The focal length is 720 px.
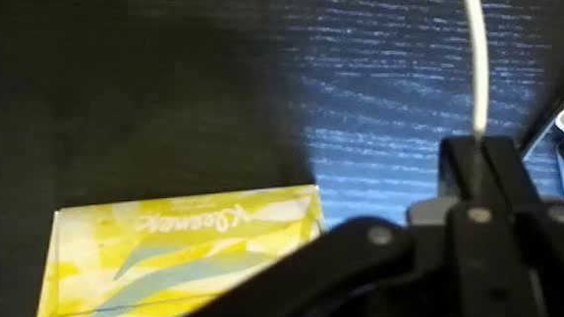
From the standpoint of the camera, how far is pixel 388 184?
1.086 ft

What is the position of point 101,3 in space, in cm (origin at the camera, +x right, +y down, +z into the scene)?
(-6.2, -5.4, 25.4)

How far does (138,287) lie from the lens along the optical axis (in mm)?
274

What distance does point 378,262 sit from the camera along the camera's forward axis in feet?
0.375

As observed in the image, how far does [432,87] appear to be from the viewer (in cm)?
29.8

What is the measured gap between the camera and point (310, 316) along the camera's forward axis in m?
0.103

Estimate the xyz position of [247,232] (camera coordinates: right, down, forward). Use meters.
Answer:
(-0.014, 0.030, 0.296)

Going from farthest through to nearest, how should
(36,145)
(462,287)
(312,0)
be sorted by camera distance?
(36,145) > (312,0) > (462,287)

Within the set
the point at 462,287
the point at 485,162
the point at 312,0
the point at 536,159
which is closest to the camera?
the point at 462,287

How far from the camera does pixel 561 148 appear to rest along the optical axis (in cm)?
32.8

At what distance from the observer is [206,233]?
0.970ft

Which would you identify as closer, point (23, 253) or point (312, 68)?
point (312, 68)

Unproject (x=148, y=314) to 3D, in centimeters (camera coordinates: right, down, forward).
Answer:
(-4.6, 5.5, 26.3)

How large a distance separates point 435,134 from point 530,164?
5.5 centimetres

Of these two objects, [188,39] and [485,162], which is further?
[188,39]

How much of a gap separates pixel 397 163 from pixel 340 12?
84mm

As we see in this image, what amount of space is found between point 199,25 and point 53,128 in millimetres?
71

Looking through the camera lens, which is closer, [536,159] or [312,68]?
[312,68]

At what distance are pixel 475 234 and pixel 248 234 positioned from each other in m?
0.182

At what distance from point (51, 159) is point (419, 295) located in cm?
20.8

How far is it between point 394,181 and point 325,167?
3.5 cm

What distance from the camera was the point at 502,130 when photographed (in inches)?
12.55

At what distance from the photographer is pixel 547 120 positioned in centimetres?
31.5
